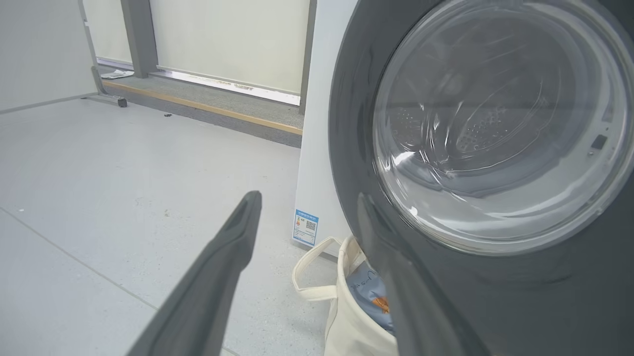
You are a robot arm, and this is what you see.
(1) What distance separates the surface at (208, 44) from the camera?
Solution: 149 cm
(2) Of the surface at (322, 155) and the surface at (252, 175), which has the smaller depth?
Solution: the surface at (322, 155)
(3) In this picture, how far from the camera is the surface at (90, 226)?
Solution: 69 cm
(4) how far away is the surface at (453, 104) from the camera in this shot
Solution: 42 cm
